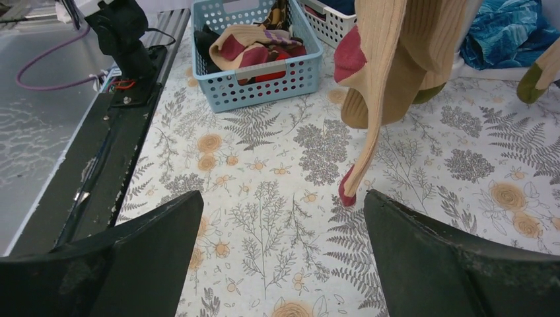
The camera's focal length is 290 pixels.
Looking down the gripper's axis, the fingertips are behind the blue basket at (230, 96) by 31.0 cm.
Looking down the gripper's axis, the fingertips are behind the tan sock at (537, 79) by 24.3 cm.
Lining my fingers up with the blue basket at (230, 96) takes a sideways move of 8.8 cm to the left.
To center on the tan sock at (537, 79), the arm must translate right.
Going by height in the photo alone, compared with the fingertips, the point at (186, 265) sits lower.
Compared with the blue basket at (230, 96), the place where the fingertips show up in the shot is lower.
